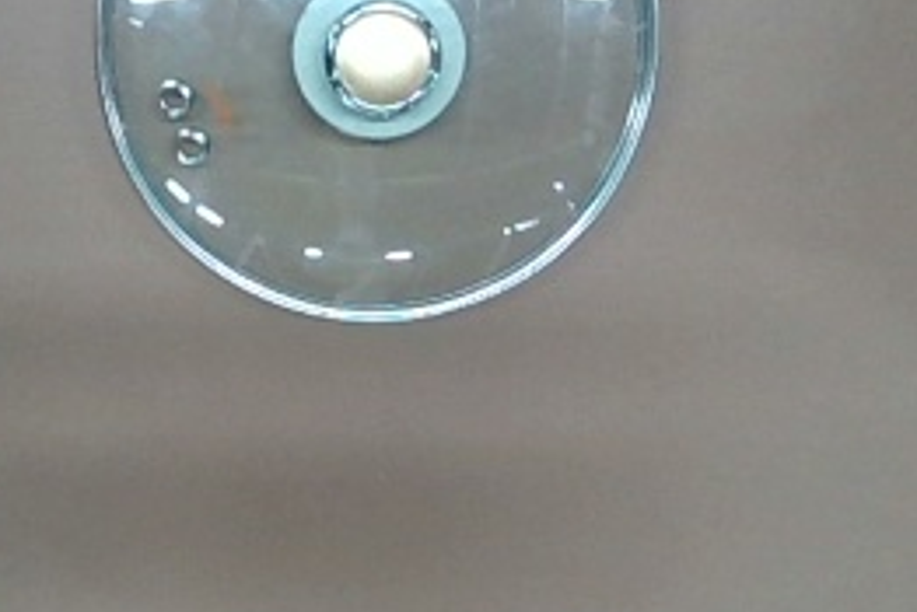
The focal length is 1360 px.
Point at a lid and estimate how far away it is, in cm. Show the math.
Position in the image: (383, 5)
Edges: (99, 40), (656, 40)
Apparent size = 656 - 99 = 557 px
Physical size ~ 23.9 cm
Distance from the camera = focal length * physical size / apparent size = 1360 * 23.9 / 557 = 58.4 cm
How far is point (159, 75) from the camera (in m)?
0.583
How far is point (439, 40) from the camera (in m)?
0.552
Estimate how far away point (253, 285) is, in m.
0.593
